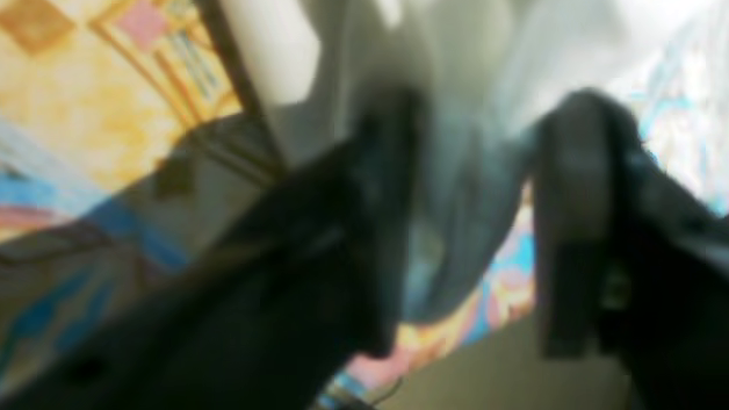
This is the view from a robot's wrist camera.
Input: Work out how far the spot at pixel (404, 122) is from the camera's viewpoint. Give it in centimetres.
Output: 10.8
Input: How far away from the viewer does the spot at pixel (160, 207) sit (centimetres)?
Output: 12.8
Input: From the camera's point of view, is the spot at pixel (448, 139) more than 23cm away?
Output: No
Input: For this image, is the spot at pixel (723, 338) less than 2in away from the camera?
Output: No
